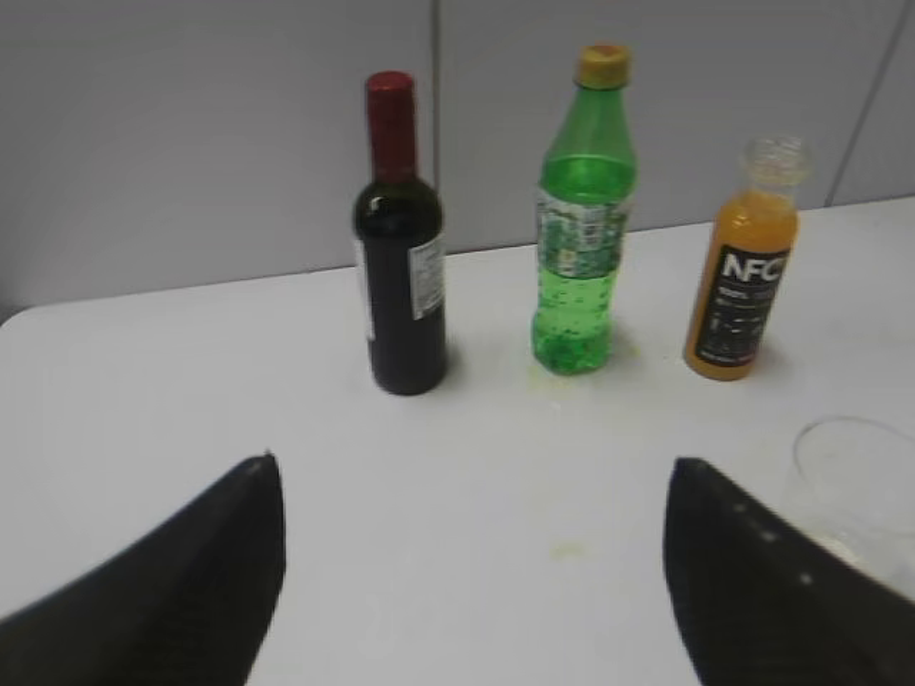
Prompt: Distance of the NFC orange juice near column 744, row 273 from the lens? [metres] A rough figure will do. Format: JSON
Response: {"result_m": 0.48}

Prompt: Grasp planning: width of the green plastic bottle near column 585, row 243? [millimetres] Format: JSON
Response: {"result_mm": 61}

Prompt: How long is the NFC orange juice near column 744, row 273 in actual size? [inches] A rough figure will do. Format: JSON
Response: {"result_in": 7}

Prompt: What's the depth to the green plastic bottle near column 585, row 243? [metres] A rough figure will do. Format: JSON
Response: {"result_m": 0.47}

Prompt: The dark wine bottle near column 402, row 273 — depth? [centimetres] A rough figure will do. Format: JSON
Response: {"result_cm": 46}

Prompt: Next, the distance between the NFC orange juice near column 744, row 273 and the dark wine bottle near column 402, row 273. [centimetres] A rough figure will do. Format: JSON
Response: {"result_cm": 23}

